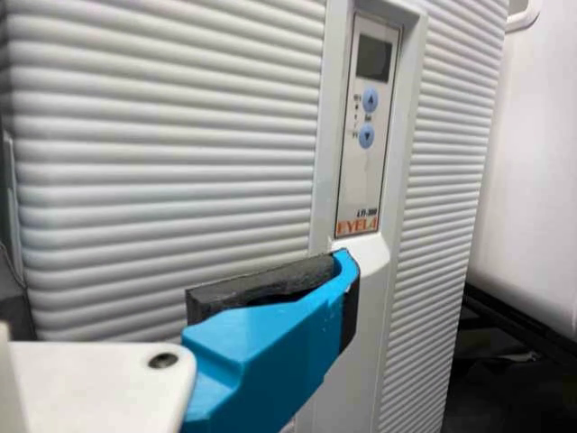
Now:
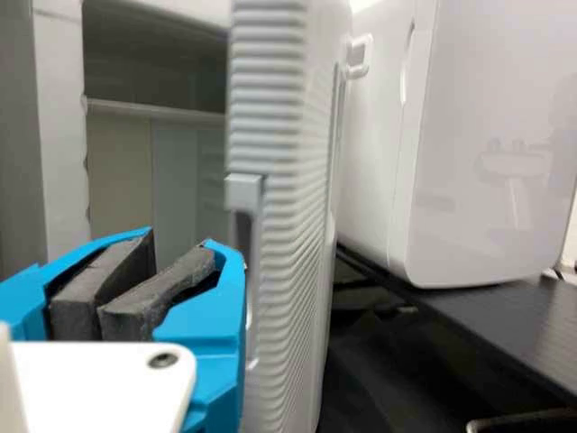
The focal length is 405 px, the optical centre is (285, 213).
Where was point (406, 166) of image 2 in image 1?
out of view
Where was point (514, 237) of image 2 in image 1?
out of view
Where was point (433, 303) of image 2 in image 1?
out of view
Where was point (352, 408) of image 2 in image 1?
out of view
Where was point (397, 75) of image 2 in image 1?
out of view
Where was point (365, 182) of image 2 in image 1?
[524, 193]
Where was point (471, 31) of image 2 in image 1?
out of view
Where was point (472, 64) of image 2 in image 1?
out of view
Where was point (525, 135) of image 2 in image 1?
out of view
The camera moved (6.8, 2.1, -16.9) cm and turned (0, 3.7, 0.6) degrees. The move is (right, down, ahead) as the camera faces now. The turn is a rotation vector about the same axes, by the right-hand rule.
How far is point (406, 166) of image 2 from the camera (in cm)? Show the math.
Same point in image 1: out of view, so can't triangulate
Depth: about 43.4 cm
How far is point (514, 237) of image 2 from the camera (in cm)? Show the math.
Same point in image 1: out of view, so can't triangulate
Depth: about 49.3 cm
